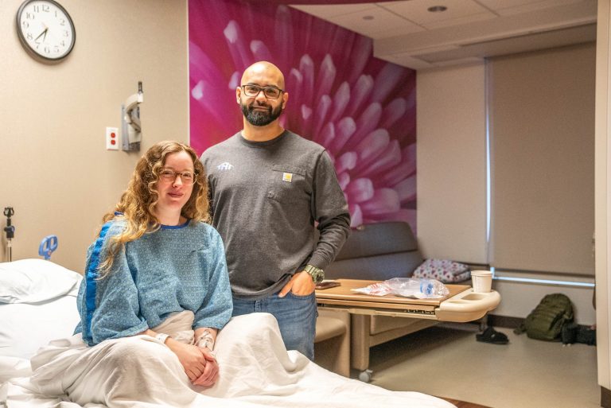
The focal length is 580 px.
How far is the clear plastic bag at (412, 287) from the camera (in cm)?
277.5
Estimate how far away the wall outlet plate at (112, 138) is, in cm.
321.5
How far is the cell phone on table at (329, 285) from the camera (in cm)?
334.4
